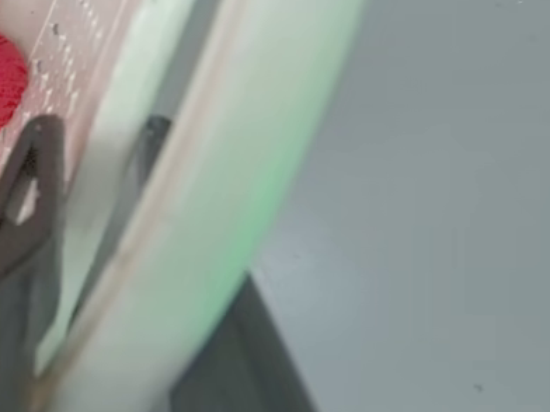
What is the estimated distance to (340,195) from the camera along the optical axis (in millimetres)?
376

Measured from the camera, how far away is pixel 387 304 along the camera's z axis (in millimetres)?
398

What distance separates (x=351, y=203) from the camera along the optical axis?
0.379 metres

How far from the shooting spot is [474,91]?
1.244 feet

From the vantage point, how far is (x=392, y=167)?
14.92 inches

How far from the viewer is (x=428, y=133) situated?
1.242 ft

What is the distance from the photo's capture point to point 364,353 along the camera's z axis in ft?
1.318

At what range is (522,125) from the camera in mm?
390

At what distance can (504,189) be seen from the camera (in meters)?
0.396
